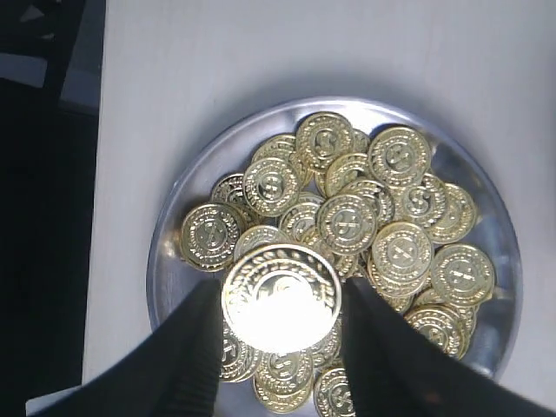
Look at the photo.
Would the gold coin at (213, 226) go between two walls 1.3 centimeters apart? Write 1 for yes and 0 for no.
0
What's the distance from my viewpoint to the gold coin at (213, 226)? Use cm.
It's 24.1 centimeters away.
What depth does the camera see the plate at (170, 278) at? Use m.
Its depth is about 0.243 meters.
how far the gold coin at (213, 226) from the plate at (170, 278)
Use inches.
It's about 1.5 inches.
